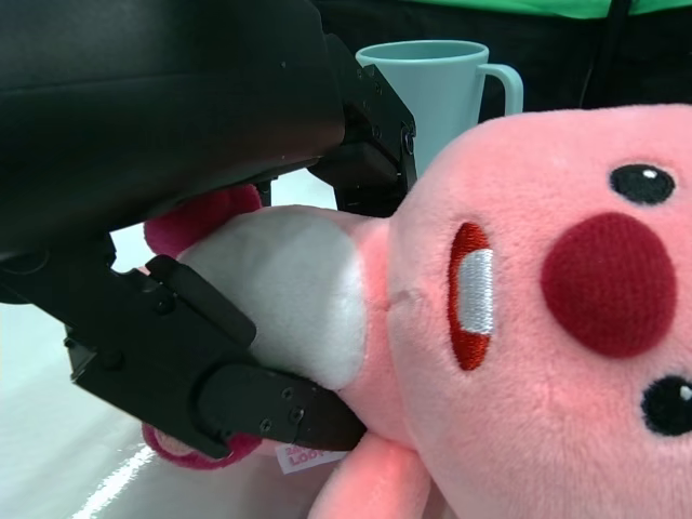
is pixel x=519, y=302 nearer to camera compared to pixel x=627, y=17
Yep.

Distance from camera to pixel x=243, y=461: does it exceed 0.23m?
Nope.

Need the closer of pixel x=551, y=378 and pixel x=282, y=189 to the camera.
pixel x=551, y=378

